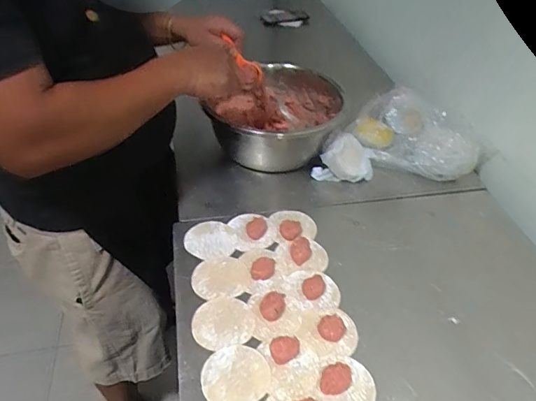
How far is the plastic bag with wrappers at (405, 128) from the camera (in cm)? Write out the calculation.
Endpoints: (320, 154), (480, 152)
Real size ≈ 32.9 cm
Apparent size = √((480 − 320)² + (154 − 152)²) = 160 px
Focal length ≈ 420 px
Distance from the camera = focal length × real size ÷ apparent size = 420 × 32.9 ÷ 160 = 86.4 cm
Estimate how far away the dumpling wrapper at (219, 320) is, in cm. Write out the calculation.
Endpoints: (191, 324), (255, 325)
Real size ≈ 9.0 cm
Apparent size = √((255 − 191)² + (325 − 324)²) = 64 px
Distance from the camera = focal length × real size ÷ apparent size = 420 × 9.0 ÷ 64 = 59.1 cm
